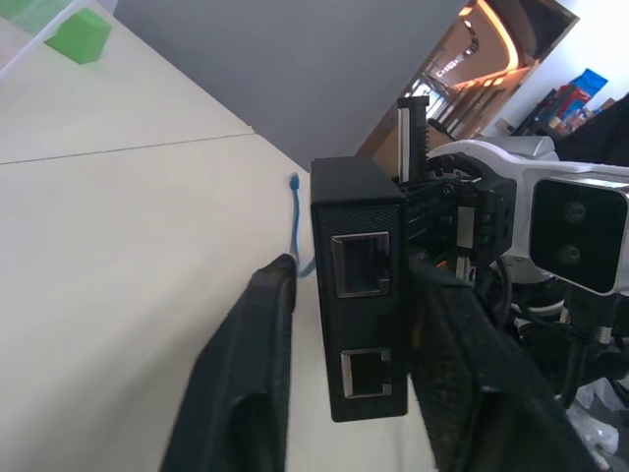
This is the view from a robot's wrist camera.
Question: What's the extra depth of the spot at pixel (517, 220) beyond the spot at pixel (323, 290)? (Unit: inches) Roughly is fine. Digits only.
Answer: 3

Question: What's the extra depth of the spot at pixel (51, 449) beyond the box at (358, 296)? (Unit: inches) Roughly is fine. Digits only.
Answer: 3

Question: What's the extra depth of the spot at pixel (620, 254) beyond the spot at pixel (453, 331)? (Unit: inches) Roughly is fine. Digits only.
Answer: 3

